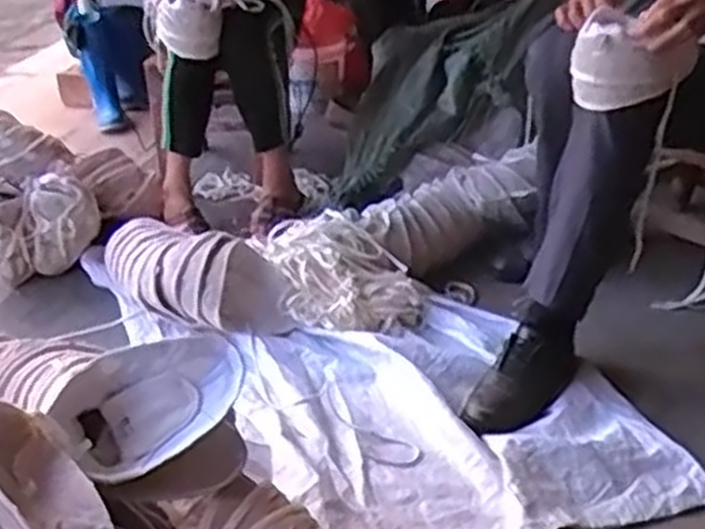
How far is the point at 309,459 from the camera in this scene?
1.32 m

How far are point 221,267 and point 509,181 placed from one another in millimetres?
674

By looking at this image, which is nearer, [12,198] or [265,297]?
[265,297]

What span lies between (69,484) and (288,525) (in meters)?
0.24

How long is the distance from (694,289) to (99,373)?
48.49 inches

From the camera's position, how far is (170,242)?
5.608ft

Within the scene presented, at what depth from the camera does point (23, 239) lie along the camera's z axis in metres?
1.82

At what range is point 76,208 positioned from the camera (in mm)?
1826

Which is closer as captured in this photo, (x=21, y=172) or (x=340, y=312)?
(x=340, y=312)

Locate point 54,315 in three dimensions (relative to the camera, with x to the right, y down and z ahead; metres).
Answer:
(-0.633, 0.108, 1.793)

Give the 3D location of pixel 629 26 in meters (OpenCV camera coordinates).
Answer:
(0.410, -0.353, 1.403)

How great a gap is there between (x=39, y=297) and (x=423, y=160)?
3.115 feet

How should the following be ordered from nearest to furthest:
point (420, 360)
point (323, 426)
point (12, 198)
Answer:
point (323, 426)
point (420, 360)
point (12, 198)

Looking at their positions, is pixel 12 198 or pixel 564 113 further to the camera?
pixel 12 198

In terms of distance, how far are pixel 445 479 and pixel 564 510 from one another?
179 mm

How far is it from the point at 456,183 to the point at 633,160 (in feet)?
1.80

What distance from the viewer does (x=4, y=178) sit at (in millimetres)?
1864

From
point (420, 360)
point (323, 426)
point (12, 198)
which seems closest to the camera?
point (323, 426)

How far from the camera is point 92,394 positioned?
1.01m

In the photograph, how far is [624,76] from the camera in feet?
4.61

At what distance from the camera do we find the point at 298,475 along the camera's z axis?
4.198ft

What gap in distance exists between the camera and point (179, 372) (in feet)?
3.27

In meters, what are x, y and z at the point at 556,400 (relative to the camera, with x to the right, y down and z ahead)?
(0.328, 0.226, 1.455)
